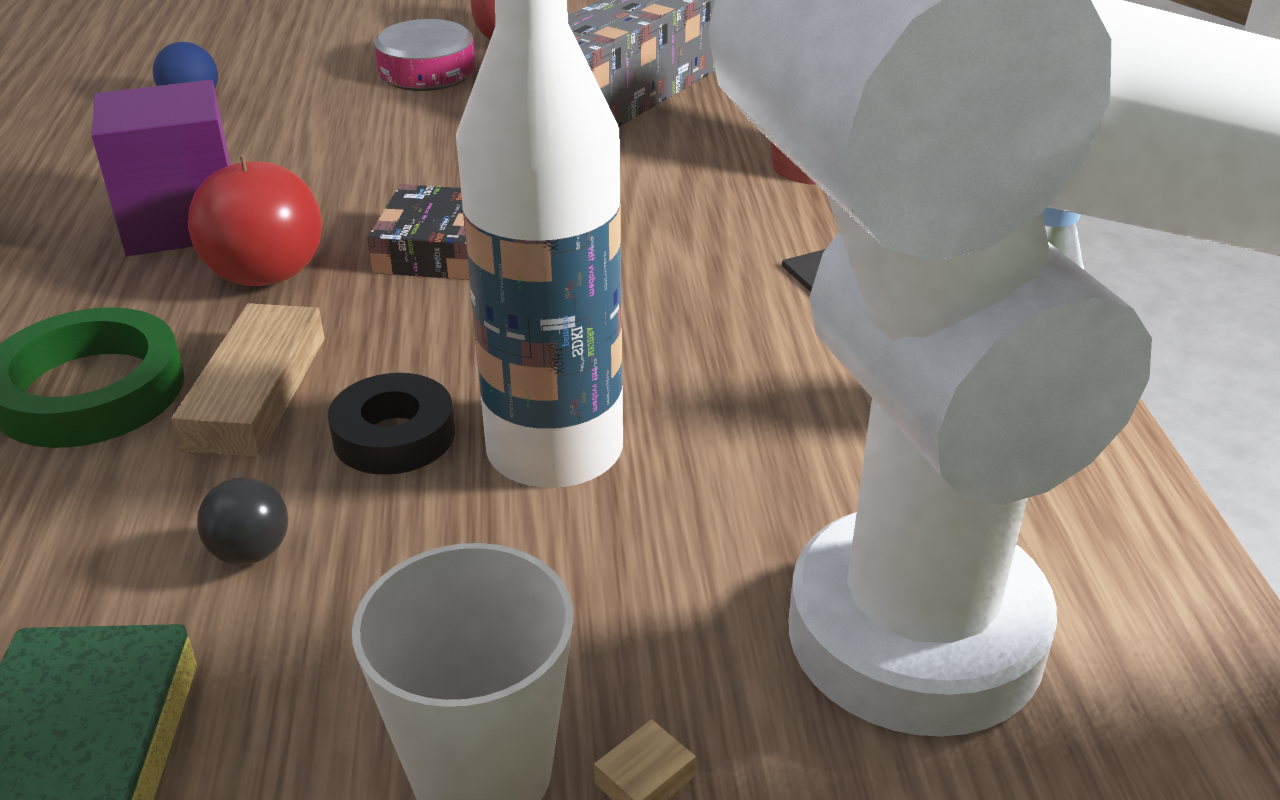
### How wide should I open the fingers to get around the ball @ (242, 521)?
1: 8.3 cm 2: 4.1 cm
2

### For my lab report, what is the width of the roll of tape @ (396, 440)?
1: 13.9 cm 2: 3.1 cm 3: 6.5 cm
3

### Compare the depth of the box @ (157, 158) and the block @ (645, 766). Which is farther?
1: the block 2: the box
2

